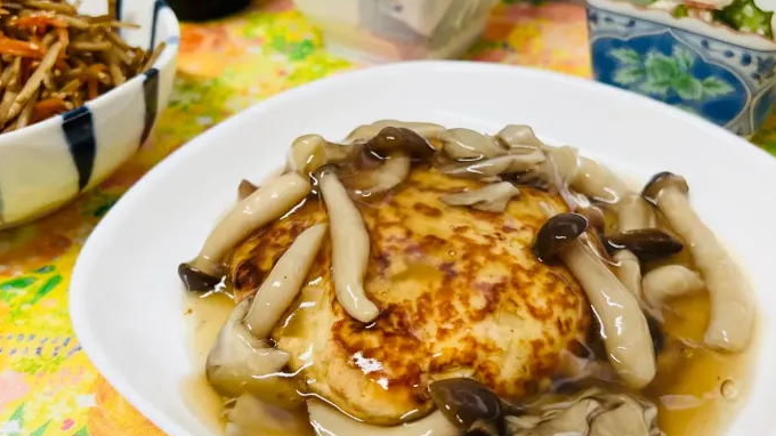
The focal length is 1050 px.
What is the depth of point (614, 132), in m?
0.376
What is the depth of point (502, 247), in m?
0.309
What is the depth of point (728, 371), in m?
0.297
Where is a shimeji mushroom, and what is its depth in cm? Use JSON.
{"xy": [410, 435], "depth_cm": 27.5}
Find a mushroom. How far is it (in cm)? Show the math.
Location: (710, 264)
Endpoints: (662, 172), (746, 346)
Apparent size = √((746 - 662)² + (346 - 172)²) = 193 px
Actual size ≈ 5.9 cm
Distance from the camera = focal length · actual size / apparent size = 1050 · 5.9 / 193 = 32.1 cm
